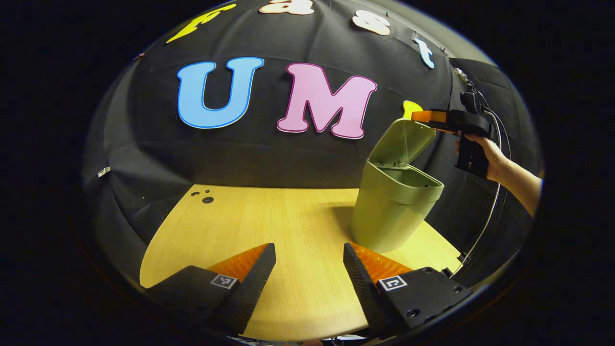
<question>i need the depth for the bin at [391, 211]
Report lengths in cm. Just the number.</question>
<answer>31.8</answer>
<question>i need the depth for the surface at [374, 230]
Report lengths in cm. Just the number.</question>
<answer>37.3</answer>
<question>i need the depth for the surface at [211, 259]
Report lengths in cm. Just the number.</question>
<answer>30.9</answer>
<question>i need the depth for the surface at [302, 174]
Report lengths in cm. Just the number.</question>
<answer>68.3</answer>
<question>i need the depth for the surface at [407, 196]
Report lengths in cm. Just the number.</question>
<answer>28.8</answer>
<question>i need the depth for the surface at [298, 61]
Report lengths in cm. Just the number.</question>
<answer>37.6</answer>
